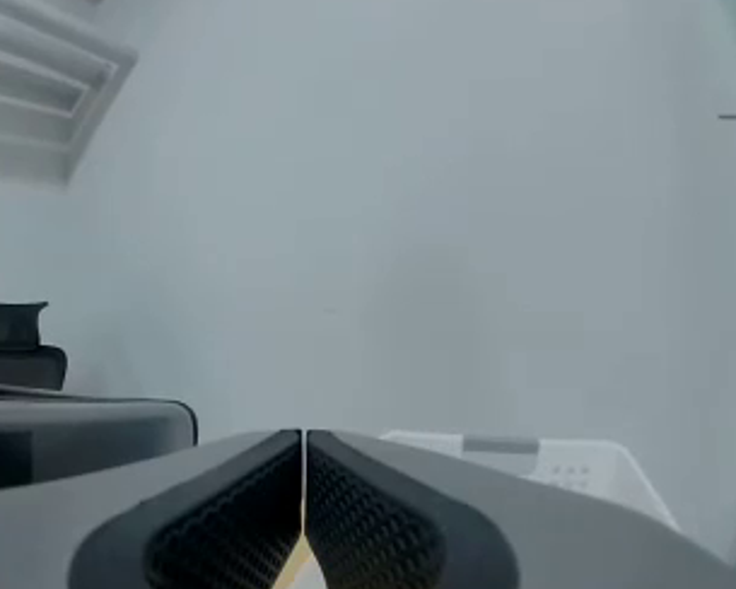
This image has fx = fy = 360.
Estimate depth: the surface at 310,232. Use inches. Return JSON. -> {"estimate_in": 38.0}
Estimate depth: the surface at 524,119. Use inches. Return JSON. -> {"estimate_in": 30.9}
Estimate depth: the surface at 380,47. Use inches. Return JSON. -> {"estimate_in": 33.3}
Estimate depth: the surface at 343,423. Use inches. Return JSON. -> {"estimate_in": 39.4}
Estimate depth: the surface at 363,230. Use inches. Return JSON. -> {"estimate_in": 36.4}
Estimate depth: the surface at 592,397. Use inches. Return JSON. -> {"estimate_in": 32.2}
